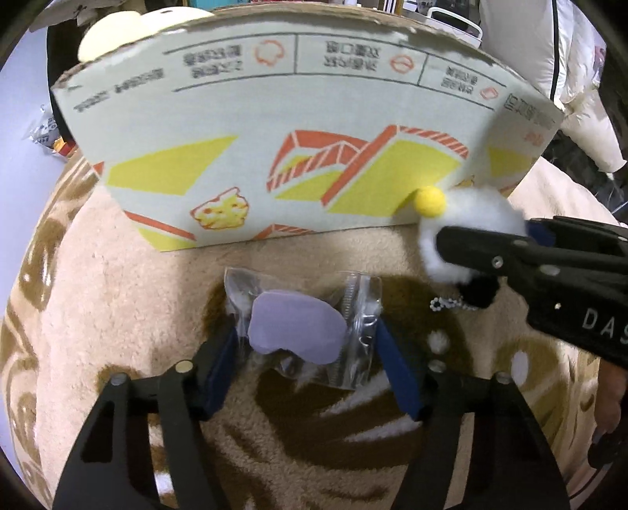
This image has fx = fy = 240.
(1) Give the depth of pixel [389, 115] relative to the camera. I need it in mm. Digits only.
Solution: 71
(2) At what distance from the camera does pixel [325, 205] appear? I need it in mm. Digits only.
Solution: 113
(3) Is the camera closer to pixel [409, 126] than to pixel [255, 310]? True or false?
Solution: True.
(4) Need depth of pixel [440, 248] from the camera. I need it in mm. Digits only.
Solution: 103
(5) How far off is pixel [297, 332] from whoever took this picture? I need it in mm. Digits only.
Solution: 98
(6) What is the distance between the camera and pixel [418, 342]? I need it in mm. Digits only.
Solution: 115
